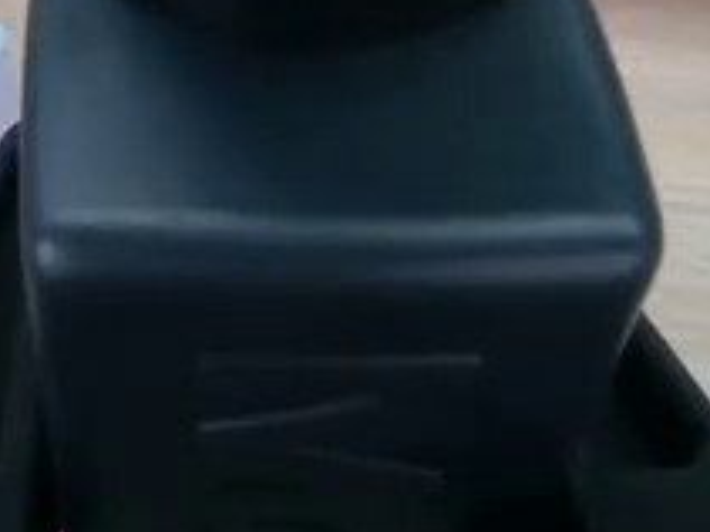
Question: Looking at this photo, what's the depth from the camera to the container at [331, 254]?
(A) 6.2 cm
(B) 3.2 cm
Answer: (A)

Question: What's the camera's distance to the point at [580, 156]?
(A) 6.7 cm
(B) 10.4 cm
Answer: (A)

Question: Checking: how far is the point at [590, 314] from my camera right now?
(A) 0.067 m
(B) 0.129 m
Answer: (A)

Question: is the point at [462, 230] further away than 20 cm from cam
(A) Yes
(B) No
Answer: (B)

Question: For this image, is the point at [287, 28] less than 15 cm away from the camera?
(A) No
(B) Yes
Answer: (B)

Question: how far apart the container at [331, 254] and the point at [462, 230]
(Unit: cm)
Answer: 0.8 cm

